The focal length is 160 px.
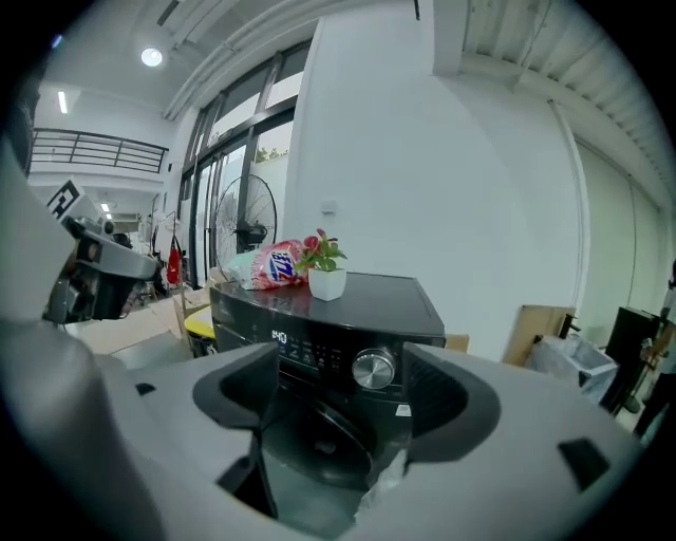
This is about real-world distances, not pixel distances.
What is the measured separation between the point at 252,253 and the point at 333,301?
30.1 cm

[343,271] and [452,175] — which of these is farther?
[452,175]

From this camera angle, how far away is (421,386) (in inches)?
2.45

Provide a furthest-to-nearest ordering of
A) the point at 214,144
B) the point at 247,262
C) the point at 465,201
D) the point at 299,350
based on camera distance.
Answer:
the point at 214,144, the point at 465,201, the point at 247,262, the point at 299,350

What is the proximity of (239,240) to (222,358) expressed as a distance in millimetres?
1189

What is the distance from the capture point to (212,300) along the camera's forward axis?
0.402 metres

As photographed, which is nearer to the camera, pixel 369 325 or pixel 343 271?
pixel 369 325

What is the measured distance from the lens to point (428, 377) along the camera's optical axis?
0.195 ft

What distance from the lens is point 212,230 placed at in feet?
6.535

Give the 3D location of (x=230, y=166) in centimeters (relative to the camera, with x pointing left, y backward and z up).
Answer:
(154.9, -184.0, 148.6)

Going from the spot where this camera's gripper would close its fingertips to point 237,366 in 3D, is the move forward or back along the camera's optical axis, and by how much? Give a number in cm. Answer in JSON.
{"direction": "back", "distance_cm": 5.3}

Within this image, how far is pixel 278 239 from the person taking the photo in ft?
3.950

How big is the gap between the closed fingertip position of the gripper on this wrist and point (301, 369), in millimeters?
222

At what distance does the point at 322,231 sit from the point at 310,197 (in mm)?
884

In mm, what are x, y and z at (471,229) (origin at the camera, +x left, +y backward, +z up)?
(-794, -765, 227)

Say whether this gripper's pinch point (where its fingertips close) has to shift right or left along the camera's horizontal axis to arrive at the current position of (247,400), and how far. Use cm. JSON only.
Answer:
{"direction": "left", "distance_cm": 3.4}

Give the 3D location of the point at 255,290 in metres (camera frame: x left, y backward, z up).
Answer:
(0.222, -0.403, -0.059)

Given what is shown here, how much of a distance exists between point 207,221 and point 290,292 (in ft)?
8.590

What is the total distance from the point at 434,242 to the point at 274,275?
0.883m

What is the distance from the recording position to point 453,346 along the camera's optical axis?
2.663 ft

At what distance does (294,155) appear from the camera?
108.9 centimetres

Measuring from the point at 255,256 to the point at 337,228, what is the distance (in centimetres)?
70.1

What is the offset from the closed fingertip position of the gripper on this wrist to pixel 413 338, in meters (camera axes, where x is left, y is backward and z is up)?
(-0.120, -0.105, -0.051)

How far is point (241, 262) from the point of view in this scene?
1.400 ft

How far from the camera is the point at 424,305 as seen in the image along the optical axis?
0.322 meters

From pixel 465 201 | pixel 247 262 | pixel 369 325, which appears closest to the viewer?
pixel 369 325

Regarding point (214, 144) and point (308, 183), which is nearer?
point (308, 183)
